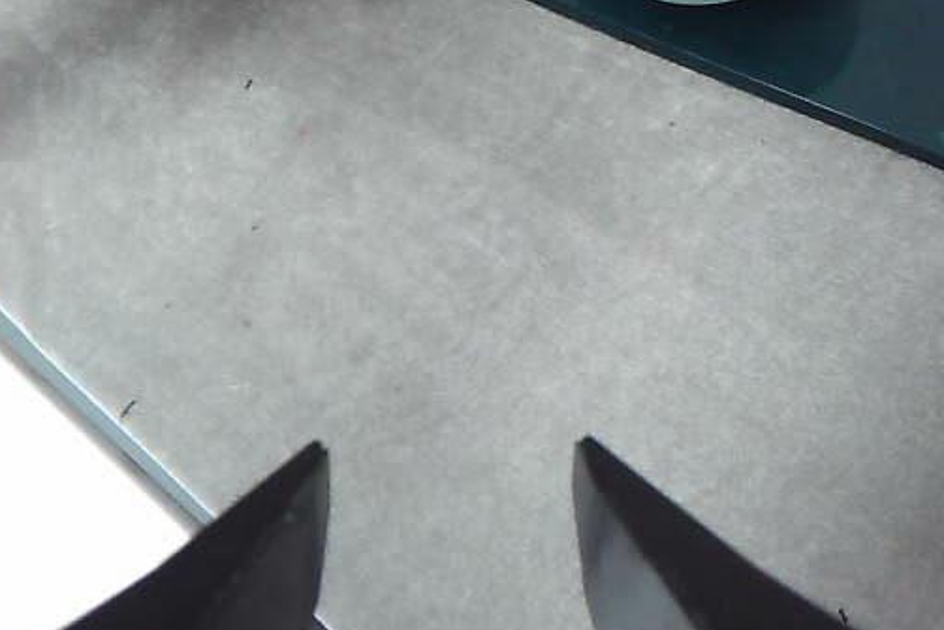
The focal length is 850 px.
<question>My hand camera: how far up or down to the dark tray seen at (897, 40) from my aim, in centimetres? Reply in plain English.</question>
<answer>Roughly 3.6cm up.</answer>
<question>Could you tell me how far to the left or right the dark tray is from the fingers, in centimetres? Reply in plain English.</question>
<answer>My estimate is 16.5cm to the right.</answer>
<question>Suppose you drive the end effector forward by 10cm. Would you still come up short of the dark tray? Yes or no?</question>
<answer>Yes.</answer>
